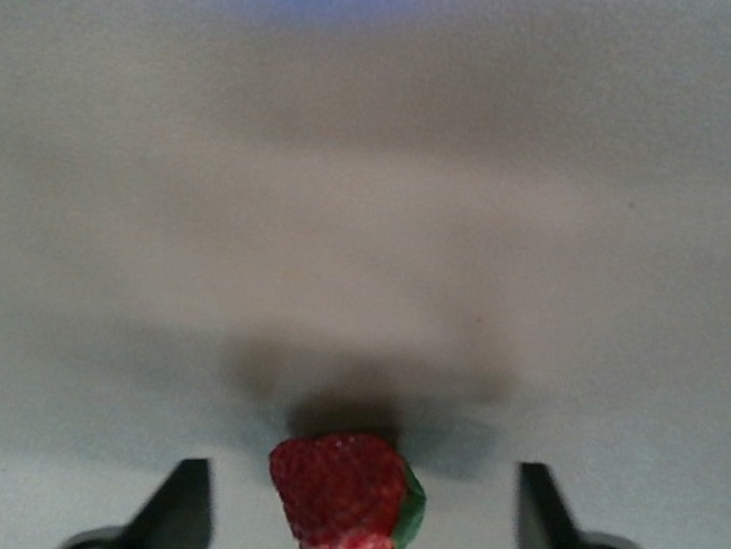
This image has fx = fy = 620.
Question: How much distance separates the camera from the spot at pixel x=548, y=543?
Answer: 11.6 cm

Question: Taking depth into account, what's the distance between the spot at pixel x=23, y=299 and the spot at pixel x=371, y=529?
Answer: 9.4 cm

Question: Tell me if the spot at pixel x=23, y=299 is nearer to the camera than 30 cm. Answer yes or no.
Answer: Yes

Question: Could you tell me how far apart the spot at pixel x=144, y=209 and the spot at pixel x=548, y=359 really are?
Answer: 9.6 cm

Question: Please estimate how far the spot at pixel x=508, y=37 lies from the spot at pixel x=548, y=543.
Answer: 9.4 cm

